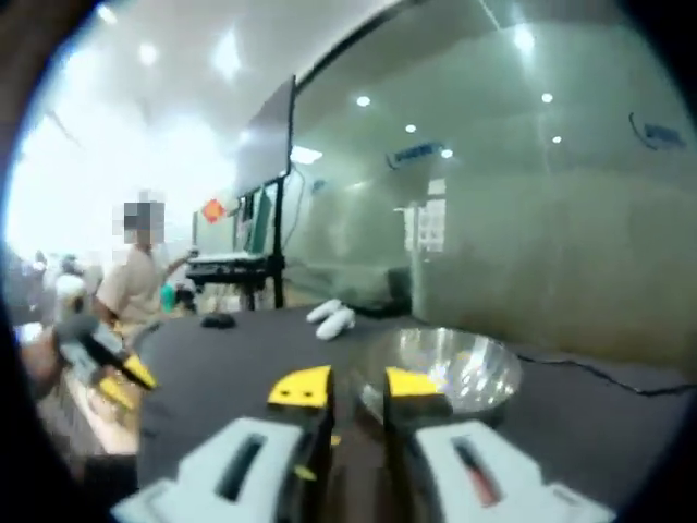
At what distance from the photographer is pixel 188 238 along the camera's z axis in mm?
2866

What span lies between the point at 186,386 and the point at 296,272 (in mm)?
1113

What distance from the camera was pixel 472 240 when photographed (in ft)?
1.787

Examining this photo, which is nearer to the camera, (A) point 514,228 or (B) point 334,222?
(A) point 514,228

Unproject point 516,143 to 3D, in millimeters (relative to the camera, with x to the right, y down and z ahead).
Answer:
(388, -296, 405)

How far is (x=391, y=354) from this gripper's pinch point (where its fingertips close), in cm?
18.3

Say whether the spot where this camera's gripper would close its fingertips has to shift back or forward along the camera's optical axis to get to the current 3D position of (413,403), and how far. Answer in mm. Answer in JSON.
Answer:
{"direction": "back", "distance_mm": 55}

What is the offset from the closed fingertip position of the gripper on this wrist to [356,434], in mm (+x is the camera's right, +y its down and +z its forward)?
(-14, 143, 85)

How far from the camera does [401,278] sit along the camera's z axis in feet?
2.450

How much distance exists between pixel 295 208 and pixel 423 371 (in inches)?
47.97

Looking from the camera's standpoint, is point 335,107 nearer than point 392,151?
No

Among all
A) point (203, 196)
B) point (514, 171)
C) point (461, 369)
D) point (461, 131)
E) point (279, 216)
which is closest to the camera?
point (461, 369)

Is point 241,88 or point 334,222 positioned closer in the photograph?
point 334,222

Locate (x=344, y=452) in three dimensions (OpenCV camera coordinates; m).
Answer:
(-0.015, 0.200, 0.181)

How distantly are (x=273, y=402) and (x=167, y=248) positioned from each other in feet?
12.908

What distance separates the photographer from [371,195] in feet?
2.685

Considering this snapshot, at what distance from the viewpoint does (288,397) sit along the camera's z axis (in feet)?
0.241

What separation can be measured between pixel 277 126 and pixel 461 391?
0.820 metres

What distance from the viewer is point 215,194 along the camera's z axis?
9.902ft

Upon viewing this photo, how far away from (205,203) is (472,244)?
3.760 meters

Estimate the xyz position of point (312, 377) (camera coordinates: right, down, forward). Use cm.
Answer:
(-2.1, 5.1, 9.1)

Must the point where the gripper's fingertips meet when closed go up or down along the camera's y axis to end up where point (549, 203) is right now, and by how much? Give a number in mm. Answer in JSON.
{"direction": "up", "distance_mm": 190}

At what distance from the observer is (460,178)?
1.811ft

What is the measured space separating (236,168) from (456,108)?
39.52 inches

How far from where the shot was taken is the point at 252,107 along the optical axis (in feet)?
8.503

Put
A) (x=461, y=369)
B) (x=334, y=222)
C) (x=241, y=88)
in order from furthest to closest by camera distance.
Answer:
(x=241, y=88), (x=334, y=222), (x=461, y=369)

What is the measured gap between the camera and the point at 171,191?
2.522m
